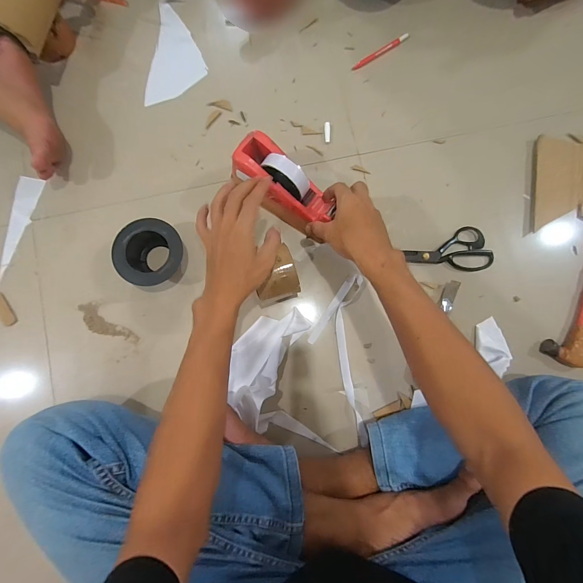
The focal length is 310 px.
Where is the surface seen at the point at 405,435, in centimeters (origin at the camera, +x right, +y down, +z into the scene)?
(16.5, 20.9, 44.6)

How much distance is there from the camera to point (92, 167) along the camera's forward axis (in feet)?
1.864

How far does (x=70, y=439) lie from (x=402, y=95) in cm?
78.8

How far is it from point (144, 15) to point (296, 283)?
628 mm

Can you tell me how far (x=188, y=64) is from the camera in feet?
1.957

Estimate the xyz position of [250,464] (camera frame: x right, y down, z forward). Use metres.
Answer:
(-0.056, 0.237, 0.422)

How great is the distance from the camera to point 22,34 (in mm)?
498

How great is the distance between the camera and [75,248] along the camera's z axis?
530 millimetres

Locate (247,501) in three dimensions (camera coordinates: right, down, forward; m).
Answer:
(-0.056, 0.270, 0.397)

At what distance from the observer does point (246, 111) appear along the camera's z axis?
58.8 centimetres

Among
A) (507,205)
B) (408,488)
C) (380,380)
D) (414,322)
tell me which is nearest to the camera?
(414,322)

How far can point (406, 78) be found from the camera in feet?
2.047

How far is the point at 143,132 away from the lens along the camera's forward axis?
0.578 m

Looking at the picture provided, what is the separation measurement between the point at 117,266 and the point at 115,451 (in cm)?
26.5

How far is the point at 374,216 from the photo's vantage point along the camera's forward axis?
419 millimetres

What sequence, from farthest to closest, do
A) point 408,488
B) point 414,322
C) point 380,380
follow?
point 380,380 → point 408,488 → point 414,322

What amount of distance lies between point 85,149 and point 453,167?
2.276ft

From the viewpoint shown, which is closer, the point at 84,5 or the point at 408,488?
the point at 408,488

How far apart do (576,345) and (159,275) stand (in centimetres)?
70.4

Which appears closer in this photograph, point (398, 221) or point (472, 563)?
point (472, 563)

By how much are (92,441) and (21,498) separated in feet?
0.273

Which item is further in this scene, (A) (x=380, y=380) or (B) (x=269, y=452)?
(A) (x=380, y=380)

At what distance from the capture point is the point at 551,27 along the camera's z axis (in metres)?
0.646
